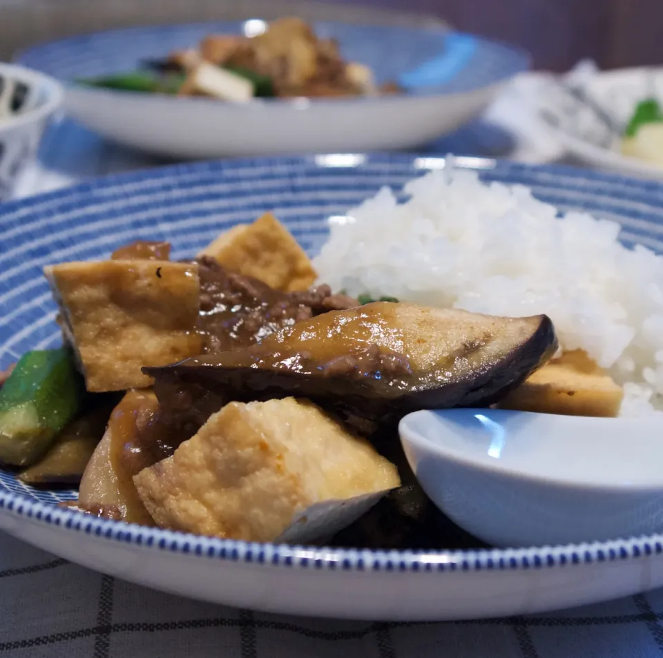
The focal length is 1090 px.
the eggplant slice est. width (inches): 1
physical length of the blue and white striped plate seen at (284, 123) (inches): 8
the fried tofu cube seen at (260, 470)/the blurred green vegetable seen at (138, 82) farther from lens: blurred green vegetable
